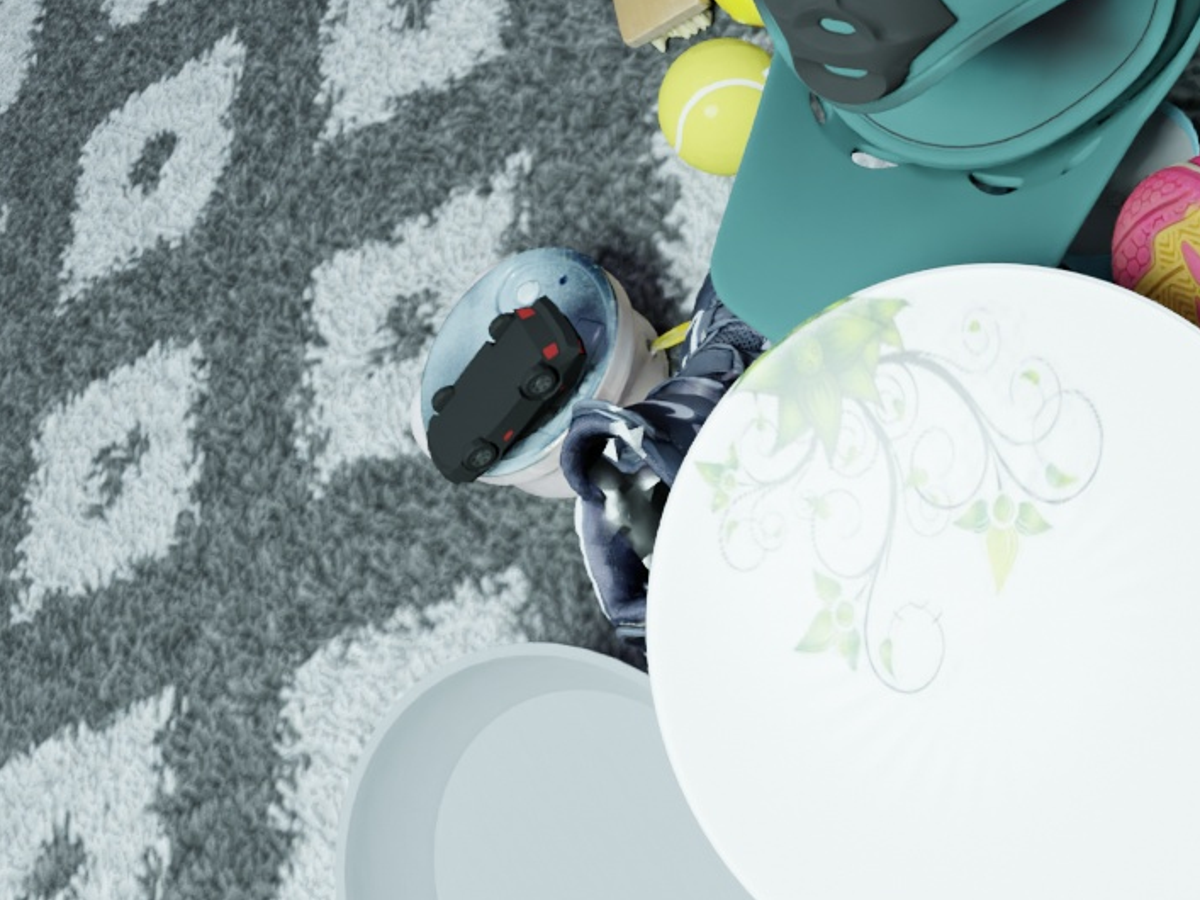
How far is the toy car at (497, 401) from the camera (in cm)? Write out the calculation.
Edges: (431, 459), (570, 321)
Real size: about 8.7 cm
Size in pixels = sqrt((570 - 431)^2 + (459 - 321)^2) = 196 px
Focal length: about 1560 px
Depth = focal length * real size / size in pixels = 1560 * 8.7 / 196 = 69.2 cm
